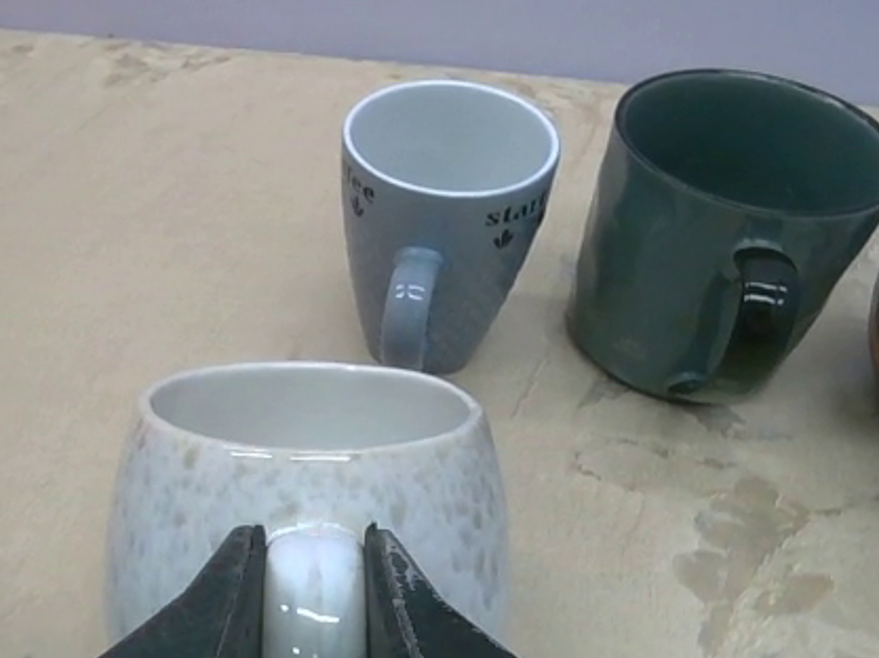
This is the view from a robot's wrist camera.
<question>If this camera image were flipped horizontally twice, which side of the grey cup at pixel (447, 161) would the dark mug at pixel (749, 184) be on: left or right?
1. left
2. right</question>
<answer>2. right</answer>
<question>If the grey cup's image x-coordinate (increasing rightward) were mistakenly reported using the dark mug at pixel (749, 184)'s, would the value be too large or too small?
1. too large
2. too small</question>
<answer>1. too large</answer>
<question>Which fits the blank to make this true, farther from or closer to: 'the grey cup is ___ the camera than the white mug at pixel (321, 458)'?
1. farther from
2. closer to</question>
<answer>1. farther from</answer>
